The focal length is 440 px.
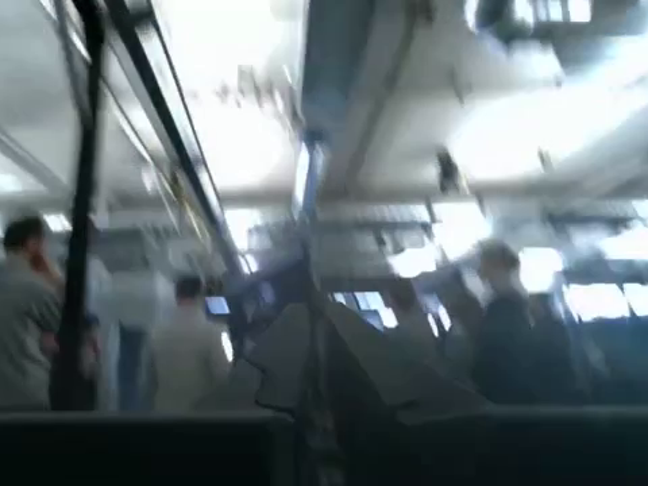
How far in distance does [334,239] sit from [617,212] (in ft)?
8.047

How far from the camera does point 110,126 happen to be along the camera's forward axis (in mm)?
2831

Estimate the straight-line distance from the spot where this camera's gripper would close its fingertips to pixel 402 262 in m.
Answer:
3.921

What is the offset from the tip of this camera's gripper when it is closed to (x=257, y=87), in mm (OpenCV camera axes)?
(-421, -997, 2608)

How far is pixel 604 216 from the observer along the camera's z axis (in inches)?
159.70

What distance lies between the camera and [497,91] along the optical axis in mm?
2967

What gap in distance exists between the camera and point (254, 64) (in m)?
2.547

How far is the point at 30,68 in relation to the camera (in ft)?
7.774

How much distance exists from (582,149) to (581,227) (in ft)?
2.467

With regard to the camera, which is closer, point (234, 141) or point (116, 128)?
point (116, 128)

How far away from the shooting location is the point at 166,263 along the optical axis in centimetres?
363.7

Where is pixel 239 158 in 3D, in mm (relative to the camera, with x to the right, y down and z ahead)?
(-659, -654, 3351)

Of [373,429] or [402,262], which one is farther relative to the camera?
[402,262]

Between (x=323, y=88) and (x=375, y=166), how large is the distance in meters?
1.073

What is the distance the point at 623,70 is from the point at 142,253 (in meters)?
3.574

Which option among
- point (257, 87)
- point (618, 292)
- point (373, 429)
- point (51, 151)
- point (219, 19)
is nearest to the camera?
point (373, 429)

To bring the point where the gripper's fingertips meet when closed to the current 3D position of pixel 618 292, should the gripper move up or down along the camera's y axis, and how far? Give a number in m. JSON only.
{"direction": "down", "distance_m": 0.353}

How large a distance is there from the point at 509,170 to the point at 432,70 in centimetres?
155.6

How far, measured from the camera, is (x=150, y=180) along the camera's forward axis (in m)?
3.404

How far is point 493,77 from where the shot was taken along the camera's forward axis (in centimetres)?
284.3

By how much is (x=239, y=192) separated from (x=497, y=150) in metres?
2.144

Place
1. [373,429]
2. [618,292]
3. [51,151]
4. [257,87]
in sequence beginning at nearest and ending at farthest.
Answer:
[373,429]
[257,87]
[51,151]
[618,292]

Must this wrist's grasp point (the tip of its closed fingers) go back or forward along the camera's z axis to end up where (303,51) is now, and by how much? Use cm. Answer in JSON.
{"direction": "forward", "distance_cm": 233.1}

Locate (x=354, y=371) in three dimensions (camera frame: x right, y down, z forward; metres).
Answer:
(0.005, 0.024, 0.082)

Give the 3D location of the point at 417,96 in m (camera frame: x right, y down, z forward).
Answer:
(0.603, -0.955, 2.936)

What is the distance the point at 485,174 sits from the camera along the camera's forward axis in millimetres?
3953

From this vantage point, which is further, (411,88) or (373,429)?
(411,88)
